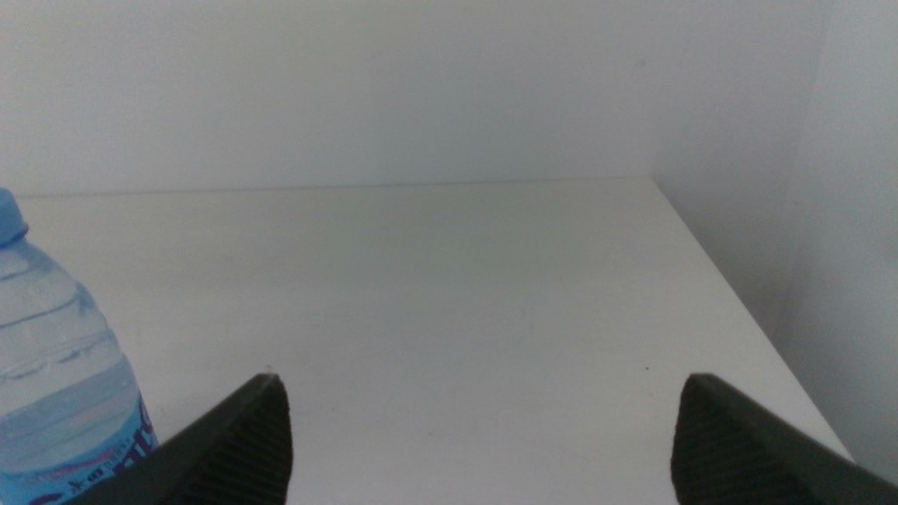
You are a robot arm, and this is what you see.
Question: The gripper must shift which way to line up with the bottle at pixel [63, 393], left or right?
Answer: left

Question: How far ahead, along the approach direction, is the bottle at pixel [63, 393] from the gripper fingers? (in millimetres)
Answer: 106 millimetres

